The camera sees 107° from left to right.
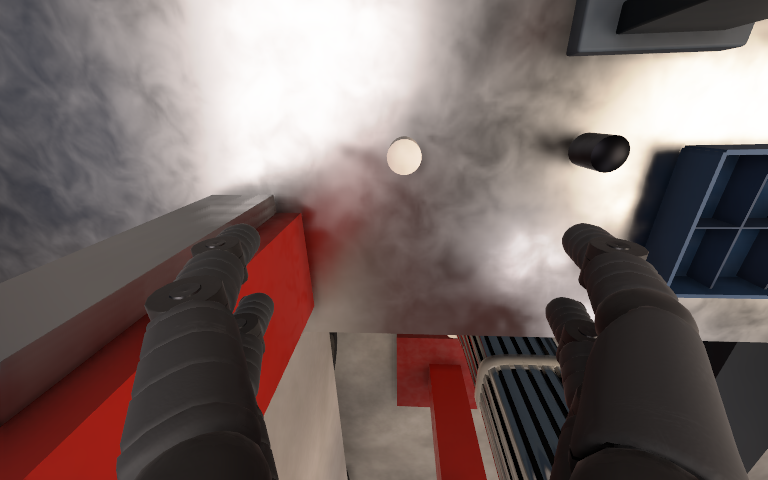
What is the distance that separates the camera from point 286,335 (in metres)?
0.40

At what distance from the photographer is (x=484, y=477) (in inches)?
45.34

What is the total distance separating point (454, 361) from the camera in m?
1.66

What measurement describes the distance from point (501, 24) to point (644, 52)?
0.17m

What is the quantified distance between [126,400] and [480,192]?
1.397 feet

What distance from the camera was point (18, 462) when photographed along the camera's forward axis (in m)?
0.13

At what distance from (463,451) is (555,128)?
1369mm

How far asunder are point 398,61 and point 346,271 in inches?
12.65

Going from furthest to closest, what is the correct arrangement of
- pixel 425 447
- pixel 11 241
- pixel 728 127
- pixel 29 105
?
pixel 425 447 → pixel 11 241 → pixel 29 105 → pixel 728 127

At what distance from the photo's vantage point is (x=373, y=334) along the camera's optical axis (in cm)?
169.7

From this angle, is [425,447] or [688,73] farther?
[425,447]

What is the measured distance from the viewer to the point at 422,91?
1.246 feet

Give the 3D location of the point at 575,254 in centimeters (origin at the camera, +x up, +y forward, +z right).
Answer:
(-0.6, 11.0, 7.3)

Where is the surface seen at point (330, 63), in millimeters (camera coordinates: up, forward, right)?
(229, 373, -69)

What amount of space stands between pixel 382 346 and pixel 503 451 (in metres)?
1.13

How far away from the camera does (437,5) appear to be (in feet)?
1.12

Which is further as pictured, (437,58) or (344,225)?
(344,225)

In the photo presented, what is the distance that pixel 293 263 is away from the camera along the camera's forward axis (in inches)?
16.79

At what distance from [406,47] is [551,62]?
18.2 cm

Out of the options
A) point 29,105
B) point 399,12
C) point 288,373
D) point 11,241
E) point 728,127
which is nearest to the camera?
point 399,12

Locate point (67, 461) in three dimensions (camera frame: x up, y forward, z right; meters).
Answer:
(-0.107, 0.139, -0.153)

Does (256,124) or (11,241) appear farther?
(11,241)

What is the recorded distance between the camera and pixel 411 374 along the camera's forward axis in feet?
5.66
